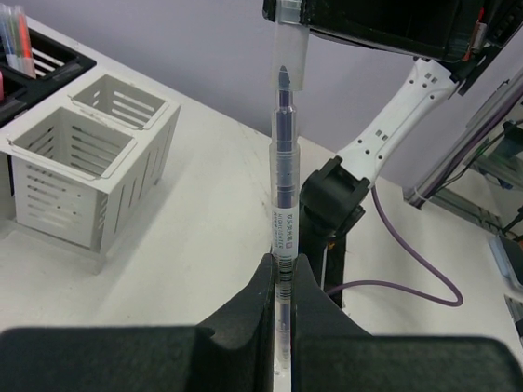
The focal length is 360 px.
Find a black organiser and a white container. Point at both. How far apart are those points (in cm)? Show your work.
Black organiser: pixel (59, 63), depth ≈ 43.2 cm
White container: pixel (87, 161), depth ≈ 40.3 cm
Offset in the image plane ≈ 13.3 cm
Depth offset = 43.2 - 40.3 = 2.9 cm
Total distance = sqrt(offset in the image plane^2 + depth offset^2) = sqrt(13.3^2 + 2.9^2) = 13.6 cm
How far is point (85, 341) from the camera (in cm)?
3.4
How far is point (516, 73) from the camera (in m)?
0.65
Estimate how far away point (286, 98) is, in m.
0.10
